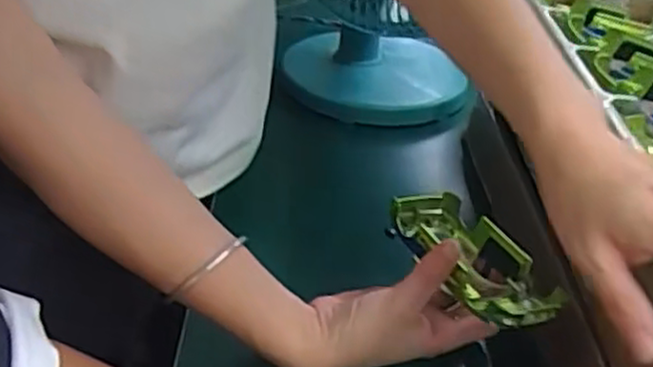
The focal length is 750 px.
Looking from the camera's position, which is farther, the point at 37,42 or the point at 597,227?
the point at 37,42

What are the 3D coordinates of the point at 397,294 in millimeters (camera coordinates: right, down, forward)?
(42, 66, 444)

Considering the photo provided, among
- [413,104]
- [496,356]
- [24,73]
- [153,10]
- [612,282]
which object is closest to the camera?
[612,282]

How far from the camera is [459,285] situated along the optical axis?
1.433 feet

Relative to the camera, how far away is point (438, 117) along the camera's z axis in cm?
74.1

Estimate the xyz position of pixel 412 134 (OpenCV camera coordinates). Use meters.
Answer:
(0.084, -0.047, 0.735)

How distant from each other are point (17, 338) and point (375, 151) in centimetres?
45.9

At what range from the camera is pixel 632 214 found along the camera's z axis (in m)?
0.315

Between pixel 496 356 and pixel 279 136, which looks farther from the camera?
pixel 279 136

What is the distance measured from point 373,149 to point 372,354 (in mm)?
324

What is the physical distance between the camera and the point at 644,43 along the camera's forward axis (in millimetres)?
606

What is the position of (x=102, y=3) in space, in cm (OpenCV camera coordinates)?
(-11.6, -9.4, 40.0)

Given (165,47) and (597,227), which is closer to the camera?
(597,227)

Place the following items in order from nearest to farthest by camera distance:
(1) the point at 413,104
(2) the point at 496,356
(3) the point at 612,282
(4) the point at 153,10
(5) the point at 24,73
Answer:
(3) the point at 612,282
(5) the point at 24,73
(4) the point at 153,10
(2) the point at 496,356
(1) the point at 413,104

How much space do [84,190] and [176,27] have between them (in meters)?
0.105

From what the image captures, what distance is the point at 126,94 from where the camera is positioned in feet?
1.483

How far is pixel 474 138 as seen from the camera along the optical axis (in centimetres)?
72.5

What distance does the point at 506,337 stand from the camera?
0.494 meters

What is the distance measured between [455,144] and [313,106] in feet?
0.480

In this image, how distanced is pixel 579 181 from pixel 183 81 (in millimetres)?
230

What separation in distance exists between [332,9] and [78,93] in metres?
0.500

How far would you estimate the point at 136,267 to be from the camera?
41.1 centimetres

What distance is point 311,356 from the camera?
0.436 meters
